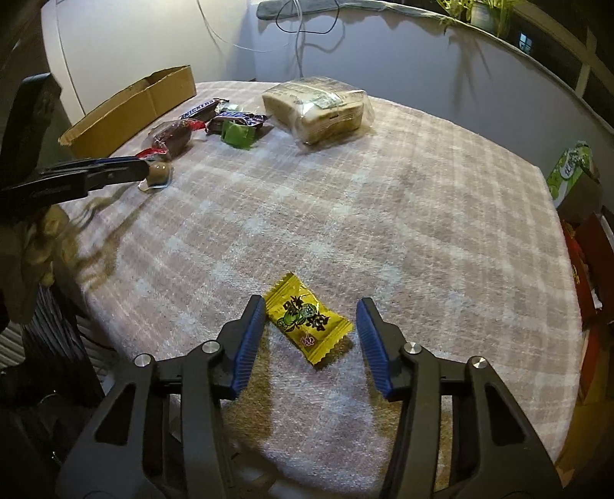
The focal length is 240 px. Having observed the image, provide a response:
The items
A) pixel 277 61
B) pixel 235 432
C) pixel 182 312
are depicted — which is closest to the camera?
pixel 235 432

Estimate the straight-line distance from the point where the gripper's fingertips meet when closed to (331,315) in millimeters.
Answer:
19

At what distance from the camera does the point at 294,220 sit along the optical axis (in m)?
0.16

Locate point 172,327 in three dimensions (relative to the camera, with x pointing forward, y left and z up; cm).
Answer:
(11.8, 8.1, -5.0)

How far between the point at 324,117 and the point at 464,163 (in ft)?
0.52

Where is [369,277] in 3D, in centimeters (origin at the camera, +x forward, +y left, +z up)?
(13.6, -3.6, -2.0)

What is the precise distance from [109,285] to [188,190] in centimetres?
10.6

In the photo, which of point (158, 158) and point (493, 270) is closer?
point (493, 270)

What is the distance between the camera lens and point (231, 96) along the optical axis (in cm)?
31.2

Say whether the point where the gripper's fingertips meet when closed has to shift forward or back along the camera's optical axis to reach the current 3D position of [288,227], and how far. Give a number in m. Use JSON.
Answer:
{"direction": "forward", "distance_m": 0.029}

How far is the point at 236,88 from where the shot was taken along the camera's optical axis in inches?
13.07

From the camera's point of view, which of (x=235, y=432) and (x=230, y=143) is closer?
(x=235, y=432)

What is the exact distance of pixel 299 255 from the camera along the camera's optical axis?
145 mm

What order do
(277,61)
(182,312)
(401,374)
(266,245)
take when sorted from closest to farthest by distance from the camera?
(401,374), (182,312), (266,245), (277,61)

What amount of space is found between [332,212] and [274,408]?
0.424 ft

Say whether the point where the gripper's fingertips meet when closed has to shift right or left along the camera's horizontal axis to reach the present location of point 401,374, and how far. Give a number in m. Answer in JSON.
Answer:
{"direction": "right", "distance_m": 0.029}

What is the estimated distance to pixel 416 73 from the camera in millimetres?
499

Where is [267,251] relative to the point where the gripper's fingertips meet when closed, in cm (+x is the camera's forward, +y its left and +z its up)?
(1.8, 2.7, 3.1)

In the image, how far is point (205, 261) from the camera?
0.471 feet

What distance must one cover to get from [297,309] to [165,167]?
0.595 ft

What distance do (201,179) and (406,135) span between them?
221 millimetres

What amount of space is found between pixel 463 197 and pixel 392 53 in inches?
23.36

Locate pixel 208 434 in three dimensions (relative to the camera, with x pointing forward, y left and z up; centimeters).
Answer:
(3.9, 2.4, -4.7)

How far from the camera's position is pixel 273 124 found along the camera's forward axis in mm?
245

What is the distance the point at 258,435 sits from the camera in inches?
3.39

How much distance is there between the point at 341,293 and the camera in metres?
0.13

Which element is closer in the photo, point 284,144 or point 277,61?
point 284,144
